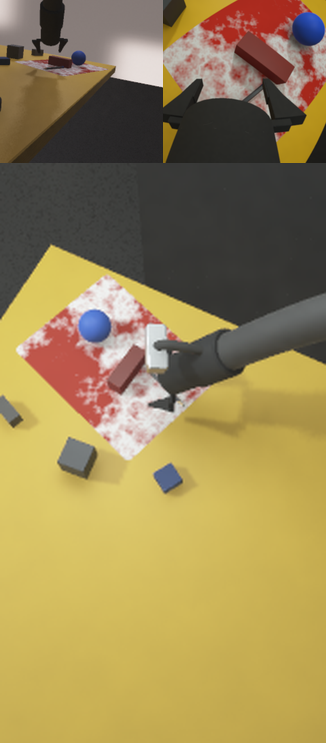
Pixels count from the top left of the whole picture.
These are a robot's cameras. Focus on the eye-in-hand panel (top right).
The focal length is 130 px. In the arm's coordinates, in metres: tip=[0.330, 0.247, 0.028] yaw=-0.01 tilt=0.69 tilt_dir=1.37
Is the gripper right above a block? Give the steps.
Block: at (264, 58)
Where the gripper would land, going straight down: (229, 85)
Gap right in the image: about 0.042 m
Gap up in the image: about 0.031 m
Image right, in the arm's axes = (cos(yaw), sin(yaw)) = (cos(-0.01), sin(-0.01)) = (1.000, -0.010)
Image up, in the arm's axes = (-sin(yaw), cos(yaw)) = (0.010, 1.000)
Move = gap right * image right + gap up * image up = 0.042 * (1.000, -0.010) + 0.031 * (0.010, 1.000) = (0.042, 0.031) m
Goal = tip + move = (0.330, 0.247) + (0.042, 0.031) = (0.372, 0.278) m
Distance to move = sqrt(0.042^2 + 0.031^2) = 0.052 m
Lined up (within 0.02 m)? 0.052 >= 0.02, so no
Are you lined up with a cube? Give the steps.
Cube: at (165, 5)
Where the gripper would land, going straight down: (229, 85)
Gap right in the image: about -0.095 m
Gap up in the image: about 0.102 m
Image right, in the arm's axes = (cos(yaw), sin(yaw)) = (cos(-0.01), sin(-0.01)) = (1.000, -0.010)
Image up, in the arm's axes = (-sin(yaw), cos(yaw)) = (0.010, 1.000)
Move = gap right * image right + gap up * image up = -0.095 * (1.000, -0.010) + 0.102 * (0.010, 1.000) = (-0.094, 0.103) m
Goal = tip + move = (0.330, 0.247) + (-0.094, 0.103) = (0.236, 0.350) m
Distance to move = sqrt((-0.094)^2 + 0.103^2) = 0.139 m
Lined up (within 0.02 m)? 0.139 >= 0.02, so no
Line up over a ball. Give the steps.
Ball: at (308, 28)
Where the gripper would land, going straight down: (229, 85)
Gap right in the image: about 0.108 m
Gap up in the image: about 0.075 m
Image right, in the arm's axes = (cos(yaw), sin(yaw)) = (cos(-0.01), sin(-0.01)) = (1.000, -0.010)
Image up, in the arm's axes = (-sin(yaw), cos(yaw)) = (0.010, 1.000)
Move = gap right * image right + gap up * image up = 0.108 * (1.000, -0.010) + 0.075 * (0.010, 1.000) = (0.109, 0.074) m
Goal = tip + move = (0.330, 0.247) + (0.109, 0.074) = (0.439, 0.321) m
Distance to move = sqrt(0.109^2 + 0.074^2) = 0.132 m
Lined up to begin with (within 0.02 m)? 0.132 >= 0.02, so no
